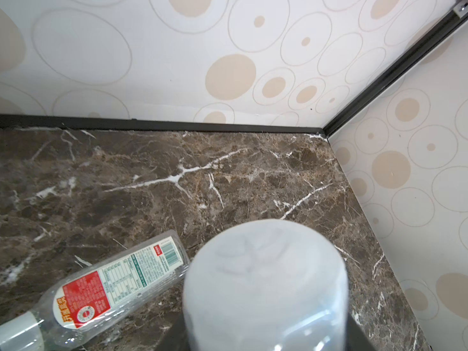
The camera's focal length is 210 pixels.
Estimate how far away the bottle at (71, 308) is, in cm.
19.7
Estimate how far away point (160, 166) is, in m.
0.372
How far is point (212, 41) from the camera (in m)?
0.346
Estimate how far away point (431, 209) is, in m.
0.562
